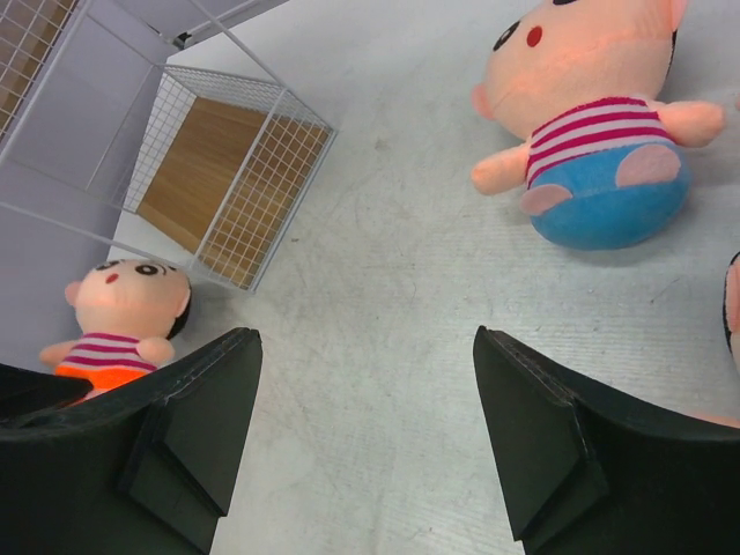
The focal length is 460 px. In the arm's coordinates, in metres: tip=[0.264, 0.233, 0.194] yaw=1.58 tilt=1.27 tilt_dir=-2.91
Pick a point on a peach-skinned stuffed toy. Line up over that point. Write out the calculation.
Peach-skinned stuffed toy: pixel (576, 72)
Spot straight below the gripper: (531, 383)
Offset right in the image: about 0.067 m
Offset up in the image: about 0.163 m
Image right, in the arm's axes = (cos(yaw), sin(yaw)) = (cos(1.58), sin(1.58)) = (-0.009, 1.000)
Image up, in the arm's axes = (-sin(yaw), cos(yaw)) = (-1.000, -0.009)
Move = offset right * image right + offset up * image up = 0.067 * (-0.009, 1.000) + 0.163 * (-1.000, -0.009) = (-0.164, 0.066) m
Target = tip + move = (0.264, 0.233) + (-0.164, 0.066) = (0.100, 0.299) m
Distance to move = sqrt((-0.164)^2 + 0.066^2) = 0.177 m
Lined up before the move (within 0.02 m)? 0.177 >= 0.02, so no
